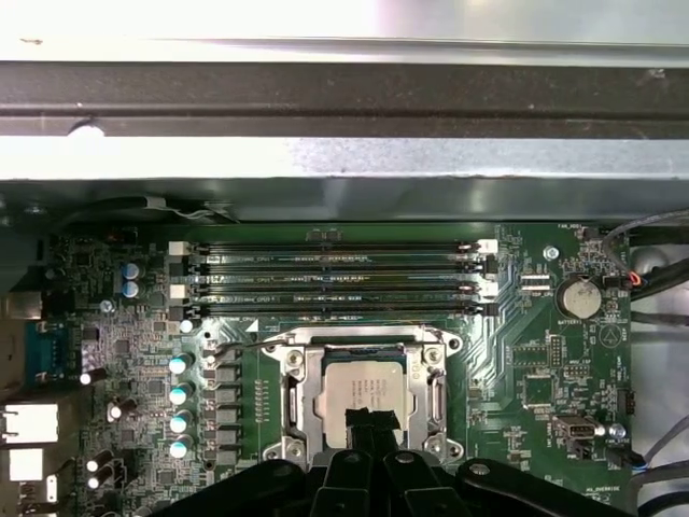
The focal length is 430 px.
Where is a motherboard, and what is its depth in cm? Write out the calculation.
Pixel: (219, 347)
Endpoints: (28, 373), (629, 360)
Size in pixels = √((629 - 28)² + (373 - 360)²) = 601 px
Real size ≈ 30.3 cm
Distance from the camera = focal length × real size / size in pixels = 430 × 30.3 / 601 = 21.7 cm
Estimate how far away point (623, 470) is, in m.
0.224
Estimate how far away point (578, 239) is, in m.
0.223
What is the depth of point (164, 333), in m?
0.214
